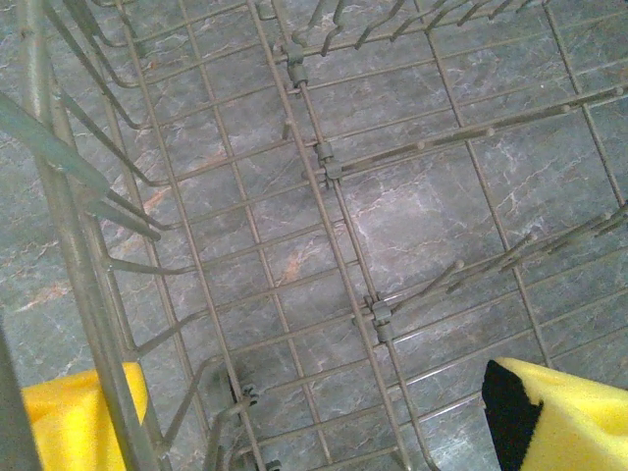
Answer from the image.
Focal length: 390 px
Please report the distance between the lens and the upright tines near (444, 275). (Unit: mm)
302 mm or so.
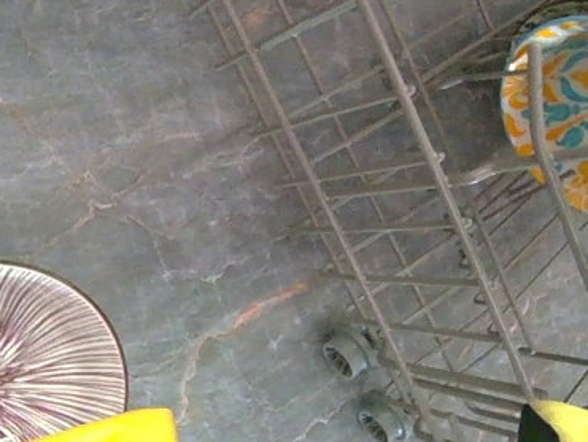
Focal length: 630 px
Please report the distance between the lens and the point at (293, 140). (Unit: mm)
375 mm or so.
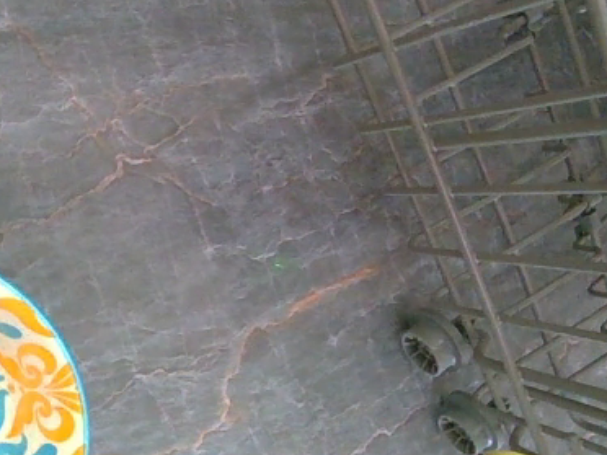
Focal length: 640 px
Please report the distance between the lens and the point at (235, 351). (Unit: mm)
290 mm or so.
